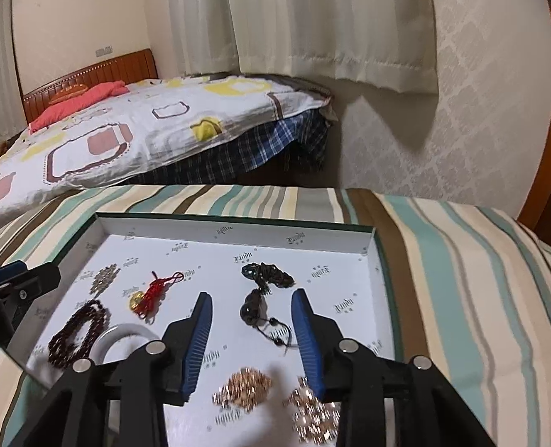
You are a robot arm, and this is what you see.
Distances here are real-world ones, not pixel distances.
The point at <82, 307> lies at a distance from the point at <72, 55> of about 2.705 m.
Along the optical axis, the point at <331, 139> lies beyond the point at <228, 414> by 0.794 m.
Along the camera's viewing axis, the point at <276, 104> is 0.726 m out.
